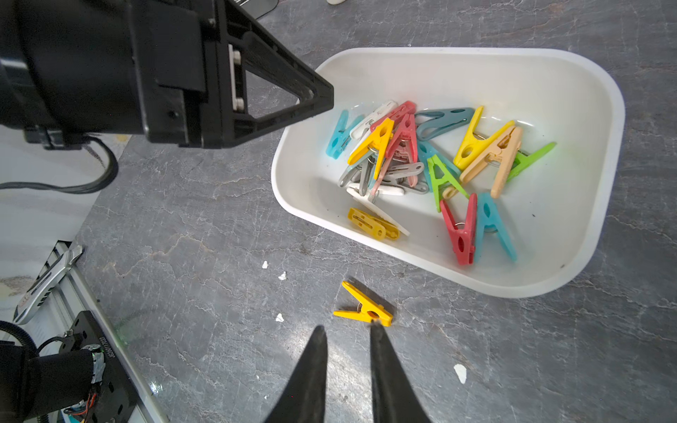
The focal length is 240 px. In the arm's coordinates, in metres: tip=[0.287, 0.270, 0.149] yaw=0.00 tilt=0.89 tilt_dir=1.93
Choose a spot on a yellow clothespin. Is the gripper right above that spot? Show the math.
Yellow clothespin: pixel (370, 312)
Going straight down, the gripper lands at: (405, 317)
Gap right in the image ≈ -0.031 m
Gap up in the image ≈ 0.004 m
Image right, in the arm's axes = (cos(yaw), sin(yaw)) = (cos(0.00), sin(0.00)) = (1.000, 0.000)
Image up, in the arm's axes = (-sin(yaw), cos(yaw)) = (0.000, 1.000)
Move = gap right × image right + gap up × image up = -0.031 × (1.000, 0.000) + 0.004 × (0.000, 1.000) = (-0.031, 0.004) m
Target = tip + move = (0.287, 0.270) + (-0.031, 0.004) = (0.256, 0.274) m
Distance to move = √((-0.031)² + 0.004²) = 0.031 m
Lined up (within 0.02 m)? 0.031 ≥ 0.02, so no
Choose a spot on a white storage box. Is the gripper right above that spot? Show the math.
White storage box: pixel (546, 89)
Going straight down, the gripper lands at: (405, 317)
Gap right in the image ≈ 0.124 m
Gap up in the image ≈ 0.155 m
Image right, in the arm's axes = (cos(yaw), sin(yaw)) = (cos(0.00), sin(0.00)) = (1.000, 0.000)
Image up, in the arm's axes = (-sin(yaw), cos(yaw)) = (0.000, 1.000)
Move = gap right × image right + gap up × image up = 0.124 × (1.000, 0.000) + 0.155 × (0.000, 1.000) = (0.124, 0.155) m
Target = tip + move = (0.287, 0.270) + (0.124, 0.155) = (0.411, 0.425) m
Distance to move = √(0.124² + 0.155²) = 0.198 m
Lined up (within 0.02 m)? 0.198 ≥ 0.02, so no
